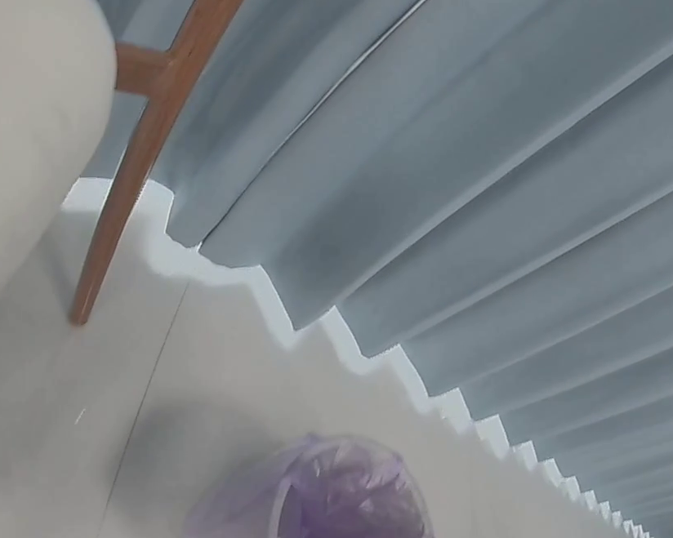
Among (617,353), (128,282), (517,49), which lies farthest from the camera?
(617,353)

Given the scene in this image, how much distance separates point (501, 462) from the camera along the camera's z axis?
107.3cm

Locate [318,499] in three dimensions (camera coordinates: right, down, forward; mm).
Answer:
(-16, 230, 383)

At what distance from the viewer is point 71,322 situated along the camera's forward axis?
50.2 cm

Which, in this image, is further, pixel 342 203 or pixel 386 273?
pixel 386 273

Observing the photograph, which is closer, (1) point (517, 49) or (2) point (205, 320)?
(1) point (517, 49)

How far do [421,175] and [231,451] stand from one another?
1.566 ft

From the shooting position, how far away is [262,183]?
1.939 ft

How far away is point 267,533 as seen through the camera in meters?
0.296

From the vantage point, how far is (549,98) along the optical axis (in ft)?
1.561

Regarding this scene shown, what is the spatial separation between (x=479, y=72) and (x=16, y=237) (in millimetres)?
561

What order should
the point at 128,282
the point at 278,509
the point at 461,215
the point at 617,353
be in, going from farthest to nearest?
the point at 617,353 > the point at 461,215 > the point at 128,282 > the point at 278,509

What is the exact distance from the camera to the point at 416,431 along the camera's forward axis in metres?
0.886

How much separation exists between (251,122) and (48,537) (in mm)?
549

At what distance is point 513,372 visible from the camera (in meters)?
0.930

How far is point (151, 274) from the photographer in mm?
639

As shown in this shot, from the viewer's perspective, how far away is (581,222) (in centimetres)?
59.1

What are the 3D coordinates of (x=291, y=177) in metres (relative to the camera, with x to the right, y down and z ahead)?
(-0.061, -0.127, 0.587)

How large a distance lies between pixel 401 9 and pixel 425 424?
81.1 cm

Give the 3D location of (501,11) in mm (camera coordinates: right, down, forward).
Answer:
(183, -293, 436)

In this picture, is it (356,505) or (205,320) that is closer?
(356,505)

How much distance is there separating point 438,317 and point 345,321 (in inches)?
7.76

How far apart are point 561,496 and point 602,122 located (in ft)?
4.164
